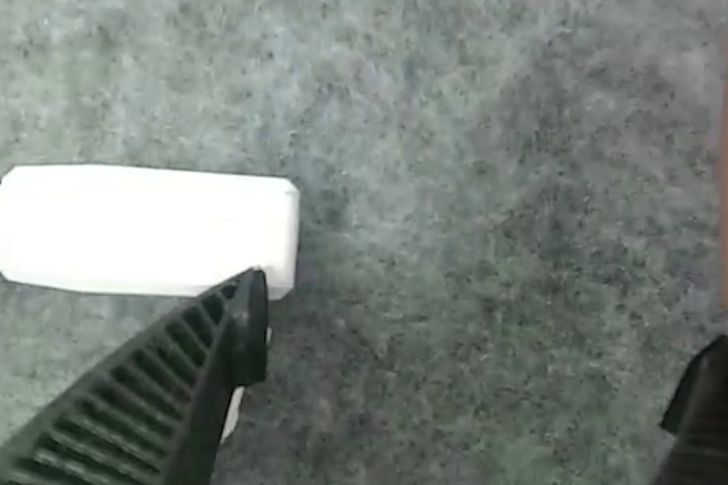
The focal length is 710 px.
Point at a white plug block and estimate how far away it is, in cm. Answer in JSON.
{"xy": [113, 230], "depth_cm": 13.2}
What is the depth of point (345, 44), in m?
0.156
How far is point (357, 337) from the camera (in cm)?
14.8
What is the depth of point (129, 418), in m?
0.092
